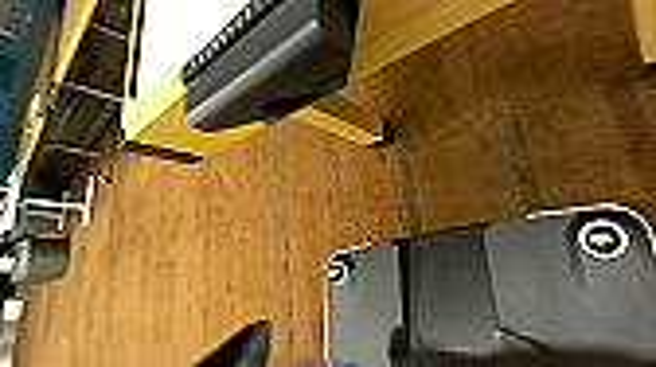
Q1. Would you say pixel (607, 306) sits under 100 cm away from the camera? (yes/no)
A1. yes

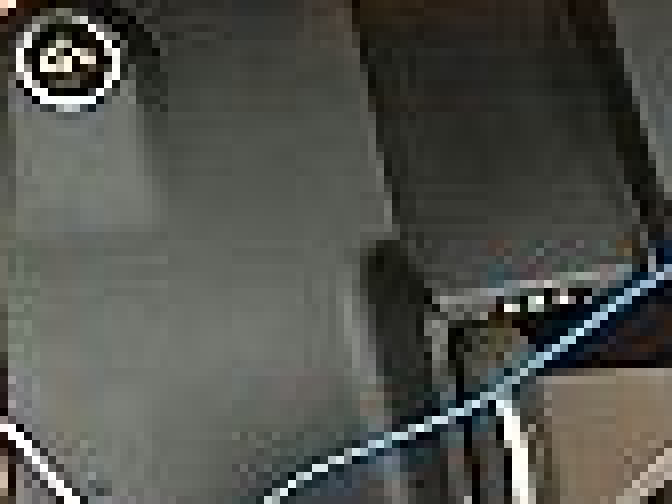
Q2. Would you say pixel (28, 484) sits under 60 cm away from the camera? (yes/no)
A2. yes

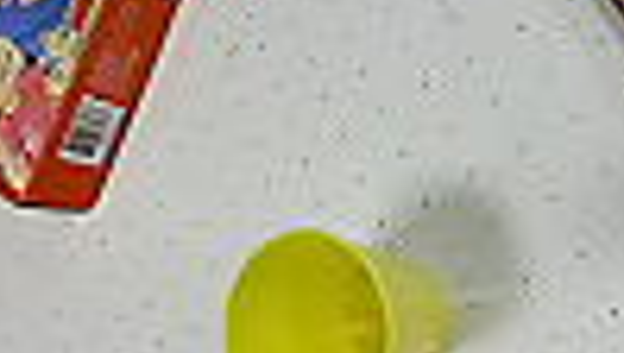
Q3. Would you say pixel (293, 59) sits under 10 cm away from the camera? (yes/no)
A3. no

